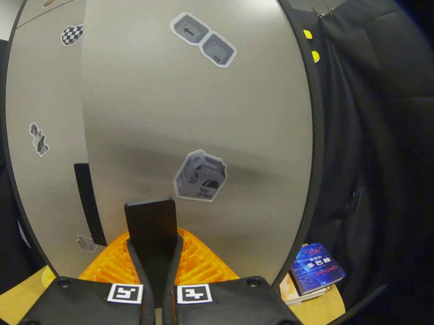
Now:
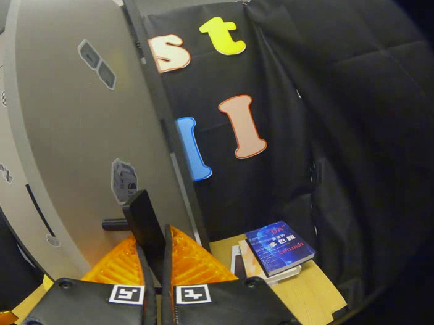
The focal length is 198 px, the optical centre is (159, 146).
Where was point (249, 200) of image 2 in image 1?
hidden
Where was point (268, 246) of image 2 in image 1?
[306, 266]
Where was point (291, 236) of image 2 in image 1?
[327, 259]
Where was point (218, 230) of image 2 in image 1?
hidden
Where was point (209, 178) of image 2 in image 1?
hidden
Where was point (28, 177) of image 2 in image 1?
moved
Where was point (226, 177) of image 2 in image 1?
hidden
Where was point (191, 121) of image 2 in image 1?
hidden
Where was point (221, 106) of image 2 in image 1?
hidden
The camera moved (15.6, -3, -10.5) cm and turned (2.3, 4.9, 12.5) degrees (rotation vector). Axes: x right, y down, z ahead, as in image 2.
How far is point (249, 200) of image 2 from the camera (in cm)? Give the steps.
Match in image 1: hidden, so can't triangulate
Estimated depth ≈ 86.2 cm
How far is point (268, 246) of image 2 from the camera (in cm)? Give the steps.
Match in image 1: (306, 266)
Lens distortion: too large to triangulate
Estimated depth ≈ 52.4 cm
